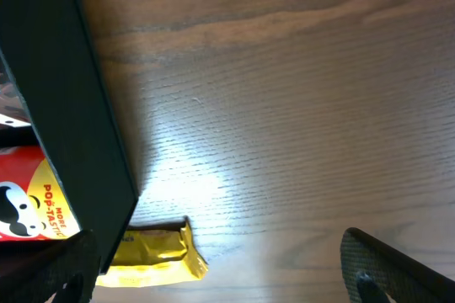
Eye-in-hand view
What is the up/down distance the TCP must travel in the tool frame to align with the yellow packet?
Down by 11.6 centimetres.
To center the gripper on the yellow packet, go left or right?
Left.
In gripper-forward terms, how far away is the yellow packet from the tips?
10.5 centimetres.
